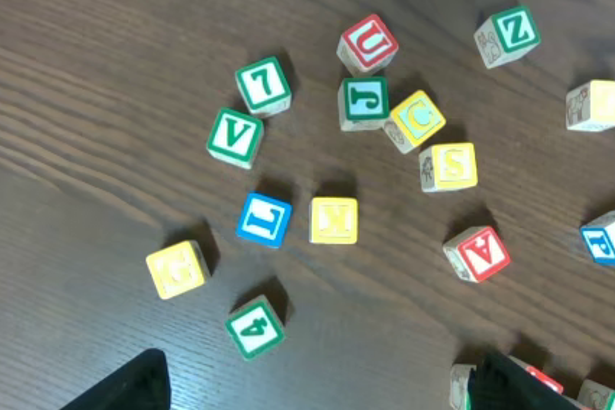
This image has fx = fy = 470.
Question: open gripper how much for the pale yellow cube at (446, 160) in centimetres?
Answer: Maybe 3.7 cm.

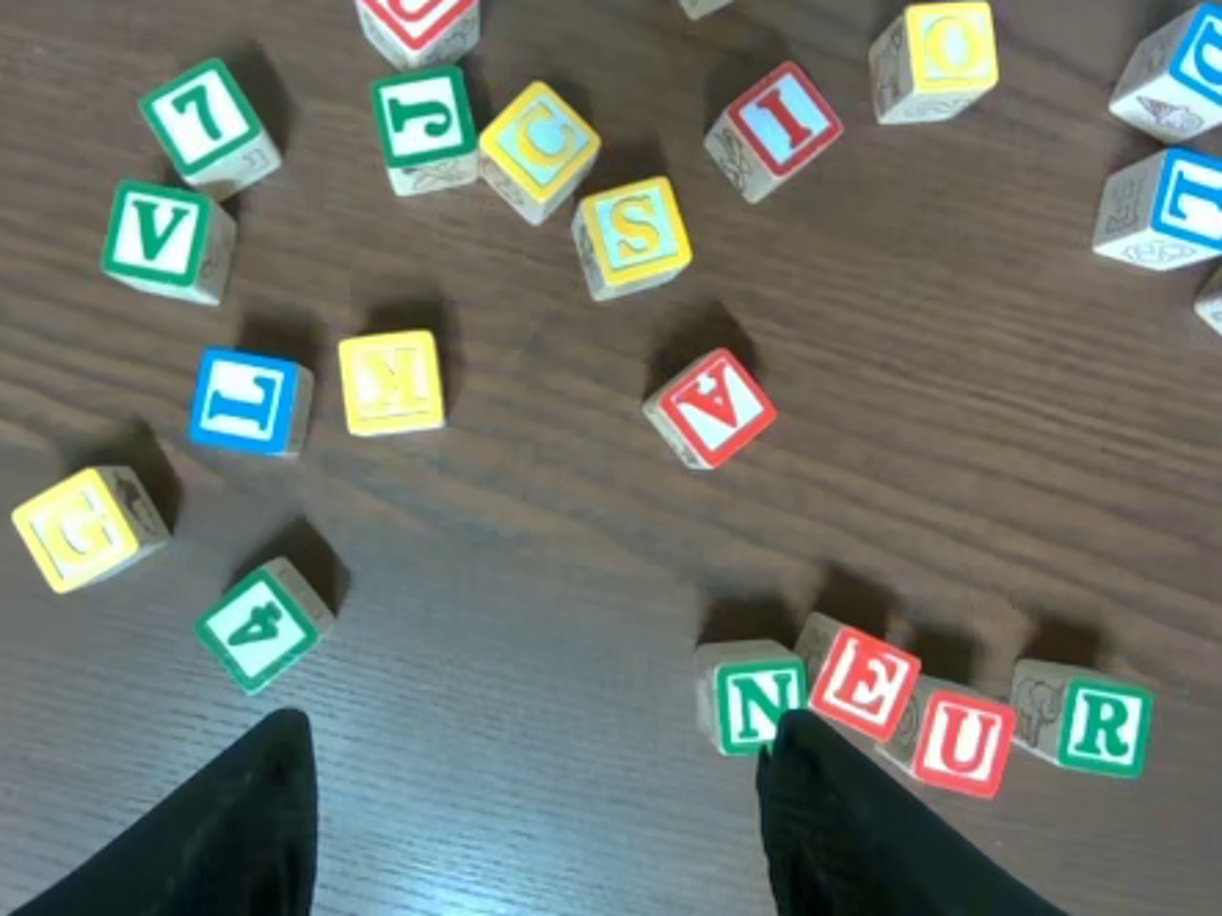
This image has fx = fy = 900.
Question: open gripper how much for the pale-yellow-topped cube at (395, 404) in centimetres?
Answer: Maybe 2.9 cm.

